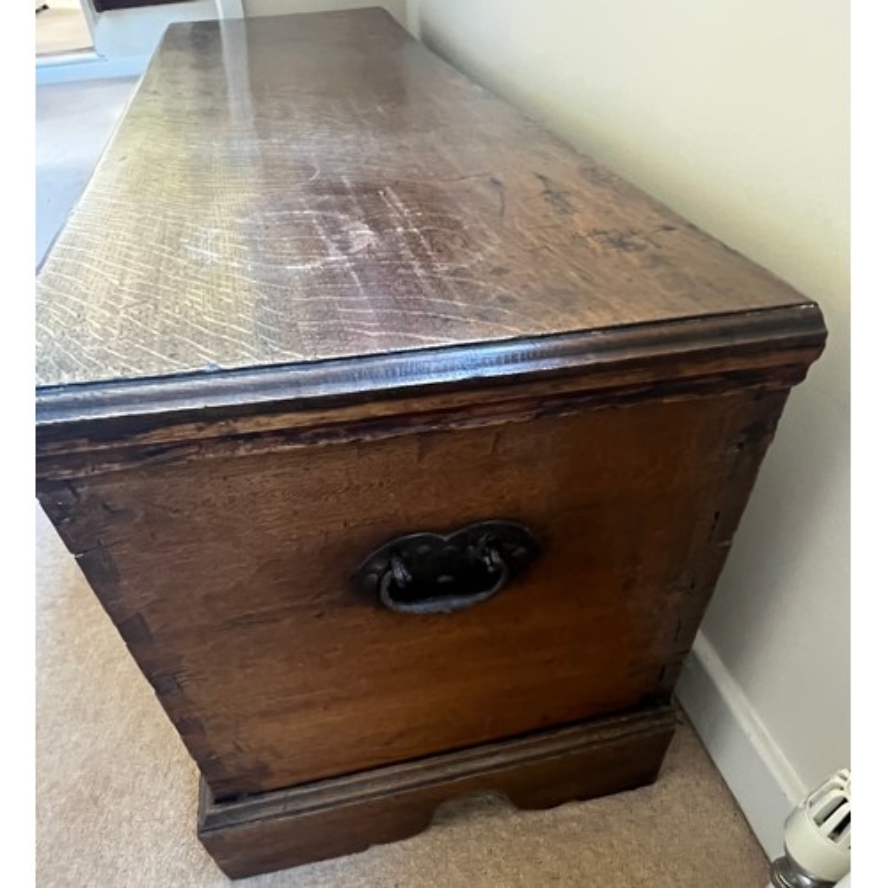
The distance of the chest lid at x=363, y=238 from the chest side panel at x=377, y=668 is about 14.4 in.
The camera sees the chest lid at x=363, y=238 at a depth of 39.9 in.
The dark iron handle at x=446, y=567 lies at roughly 39.1 in from the camera.
